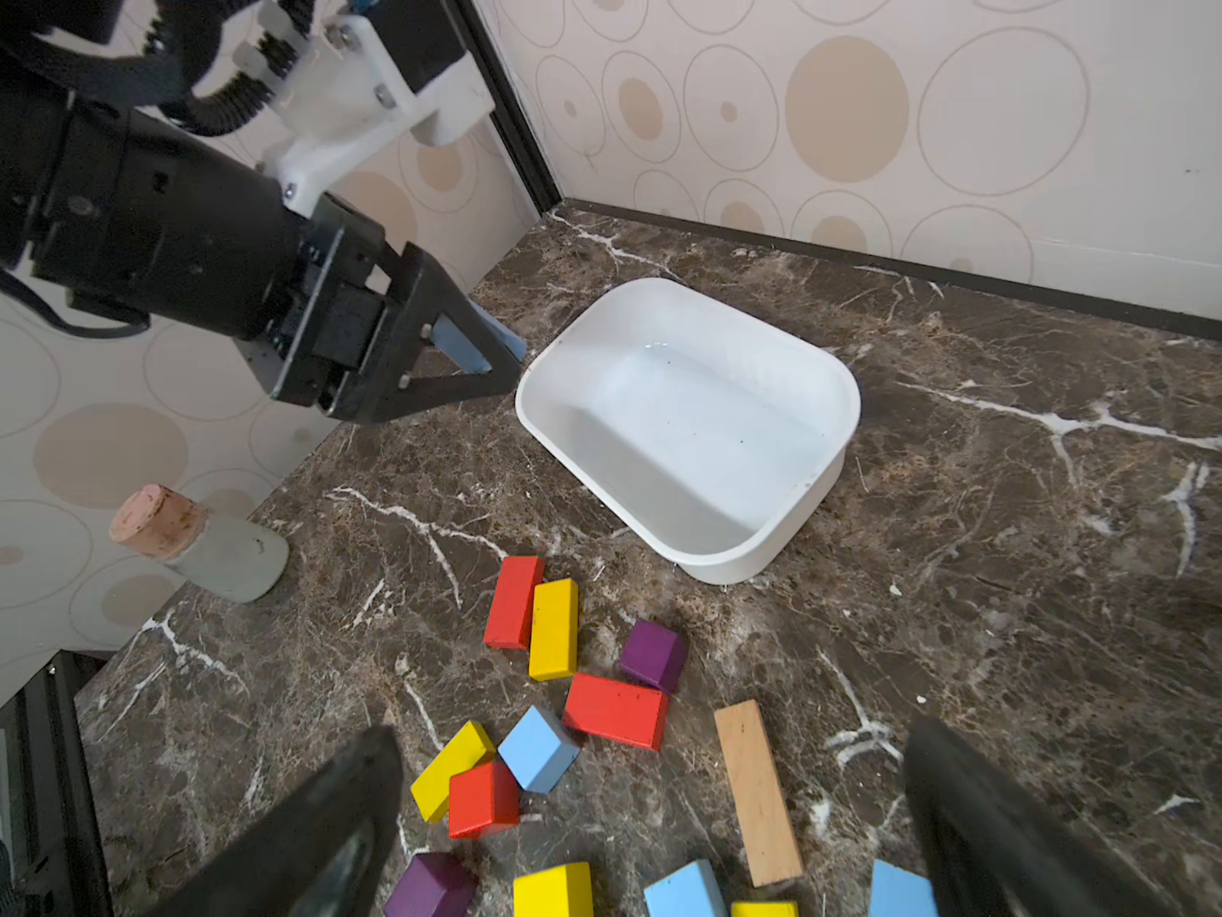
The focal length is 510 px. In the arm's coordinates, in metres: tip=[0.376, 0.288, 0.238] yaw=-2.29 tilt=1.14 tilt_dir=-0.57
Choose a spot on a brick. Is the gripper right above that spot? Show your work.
Brick: at (620, 711)
Going straight down, the gripper lands at: (780, 829)
Offset right in the image ≈ -0.086 m
Offset up in the image ≈ 0.055 m
Image right, in the arm's axes = (cos(yaw), sin(yaw)) = (cos(-2.29), sin(-2.29)) = (-0.659, -0.752)
Image up, in the arm's axes = (-sin(yaw), cos(yaw)) = (0.752, -0.659)
Move = offset right · image right + offset up · image up = -0.086 · (-0.659, -0.752) + 0.055 · (0.752, -0.659) = (0.098, 0.028) m
Goal = tip + move = (0.376, 0.288) + (0.098, 0.028) = (0.474, 0.316) m
Distance to move = √(0.098² + 0.028²) = 0.102 m
Lined up (within 0.02 m)? 0.102 ≥ 0.02, so no
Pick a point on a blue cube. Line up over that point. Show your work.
Blue cube: at (539, 753)
Going straight down, the gripper lands at: (780, 829)
Offset right in the image ≈ -0.130 m
Offset up in the image ≈ 0.034 m
Image right, in the arm's axes = (cos(yaw), sin(yaw)) = (cos(-2.29), sin(-2.29)) = (-0.659, -0.752)
Image up, in the arm's axes = (-sin(yaw), cos(yaw)) = (0.752, -0.659)
Move = offset right · image right + offset up · image up = -0.130 · (-0.659, -0.752) + 0.034 · (0.752, -0.659) = (0.111, 0.075) m
Goal = tip + move = (0.376, 0.288) + (0.111, 0.075) = (0.487, 0.363) m
Distance to move = √(0.111² + 0.075²) = 0.134 m
Lined up already (within 0.02 m)? 0.134 ≥ 0.02, so no
